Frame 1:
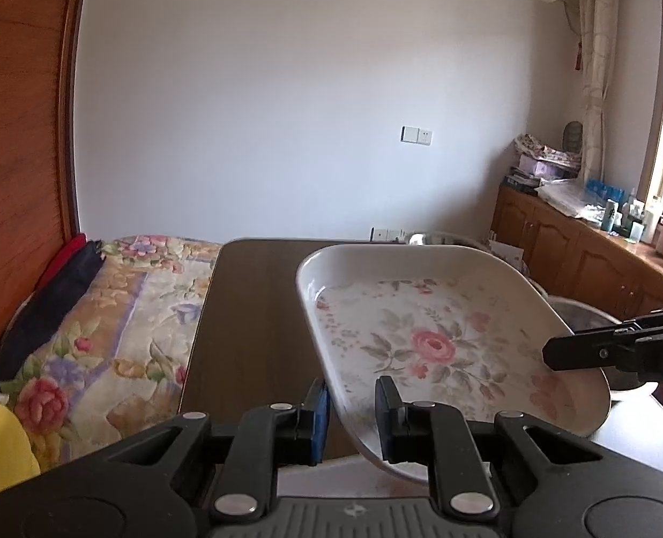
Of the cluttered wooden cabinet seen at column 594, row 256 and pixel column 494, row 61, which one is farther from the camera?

pixel column 494, row 61

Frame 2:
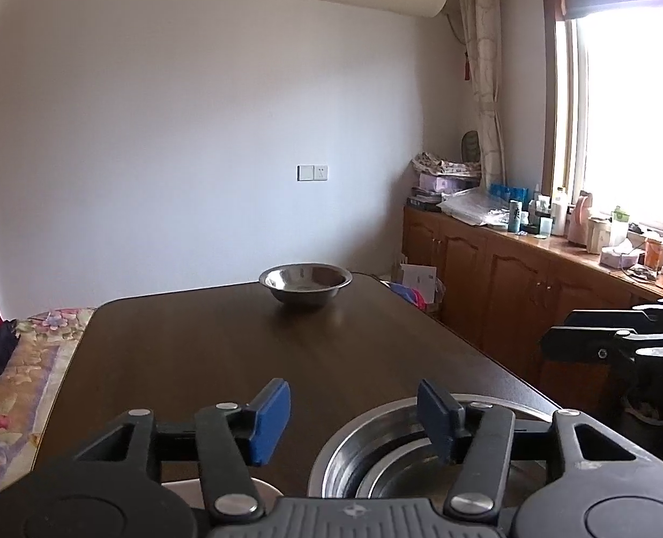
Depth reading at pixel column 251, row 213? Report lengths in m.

1.96 meters

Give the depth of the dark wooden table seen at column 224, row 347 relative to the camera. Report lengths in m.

0.43 meters

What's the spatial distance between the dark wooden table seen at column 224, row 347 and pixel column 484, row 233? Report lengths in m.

1.45 meters

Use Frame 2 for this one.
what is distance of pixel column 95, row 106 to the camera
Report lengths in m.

1.55 meters

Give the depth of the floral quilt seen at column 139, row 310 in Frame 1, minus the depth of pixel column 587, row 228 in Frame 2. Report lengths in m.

-0.42 meters

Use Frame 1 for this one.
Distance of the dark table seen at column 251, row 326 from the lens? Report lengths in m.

0.38 meters

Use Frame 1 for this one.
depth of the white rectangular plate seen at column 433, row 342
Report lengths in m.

0.19 meters

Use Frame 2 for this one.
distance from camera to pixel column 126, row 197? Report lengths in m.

1.72 meters

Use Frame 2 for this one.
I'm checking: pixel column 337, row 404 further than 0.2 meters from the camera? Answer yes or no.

yes

